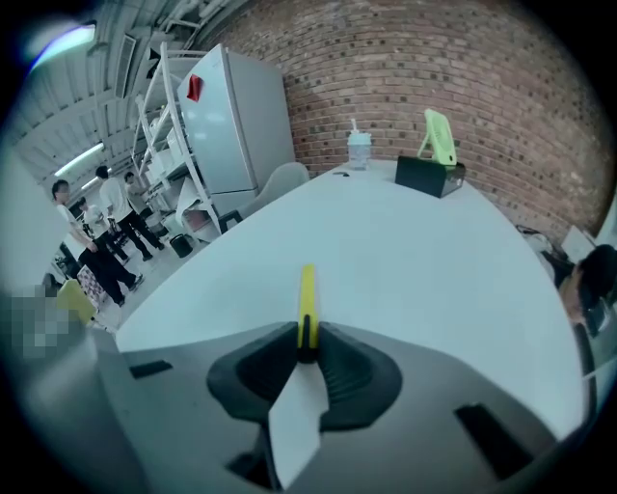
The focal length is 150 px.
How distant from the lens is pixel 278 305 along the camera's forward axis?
0.137 m

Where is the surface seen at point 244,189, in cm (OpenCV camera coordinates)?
(-39.4, -36.4, 79.5)

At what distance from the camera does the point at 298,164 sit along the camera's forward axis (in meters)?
0.560

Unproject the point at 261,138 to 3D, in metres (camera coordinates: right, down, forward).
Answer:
(-0.287, -0.663, 0.719)

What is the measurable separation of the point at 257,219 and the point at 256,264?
0.141 m

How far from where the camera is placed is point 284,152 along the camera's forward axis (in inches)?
36.97

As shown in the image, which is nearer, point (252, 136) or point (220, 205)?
point (252, 136)

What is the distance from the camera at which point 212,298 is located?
0.492 feet

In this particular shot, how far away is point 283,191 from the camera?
2.138ft

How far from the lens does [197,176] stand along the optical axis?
33.72 inches

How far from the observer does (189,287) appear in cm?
16.7

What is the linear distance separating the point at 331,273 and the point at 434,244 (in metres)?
0.156

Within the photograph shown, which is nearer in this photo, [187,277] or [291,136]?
[187,277]

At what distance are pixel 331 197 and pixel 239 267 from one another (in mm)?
258

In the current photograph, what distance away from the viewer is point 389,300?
124 mm

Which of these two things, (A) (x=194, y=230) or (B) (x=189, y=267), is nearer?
(B) (x=189, y=267)

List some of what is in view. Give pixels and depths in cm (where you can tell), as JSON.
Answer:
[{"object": "knife", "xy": [307, 301]}, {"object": "black holder", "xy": [428, 176], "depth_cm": 28.3}, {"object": "bottle", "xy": [359, 149], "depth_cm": 49.0}, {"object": "white table", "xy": [414, 270], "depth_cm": 14.4}]

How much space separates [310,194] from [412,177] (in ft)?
0.921
